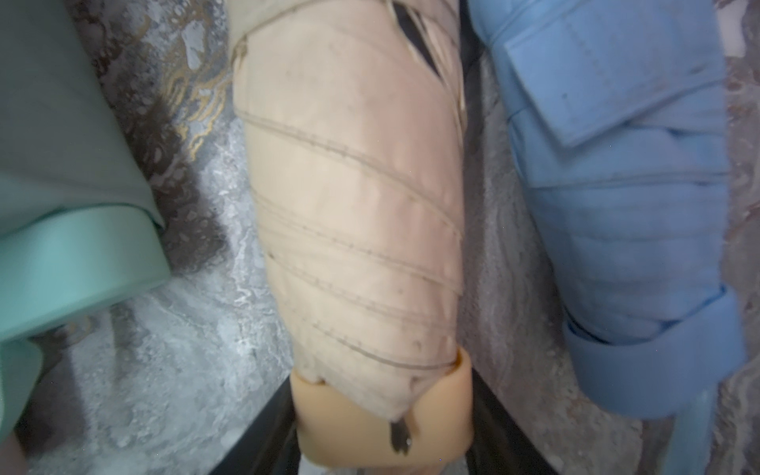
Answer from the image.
Tell me the horizontal and vertical moves to align the end effector with the cream umbrella at (358, 196). Use cm. Left 0.5 cm, then up 6.9 cm
How far do you have to raise or lower the gripper, in its own frame, to point straight at the blue umbrella at (617, 185)? Use cm. Up 6.8 cm
Relative to my fingertips, how far to the side is the blue umbrella at (617, 185)? Use cm. Right 5.7 cm
Camera-to-cream umbrella at (358, 196) range? Use cm. 5.6 cm
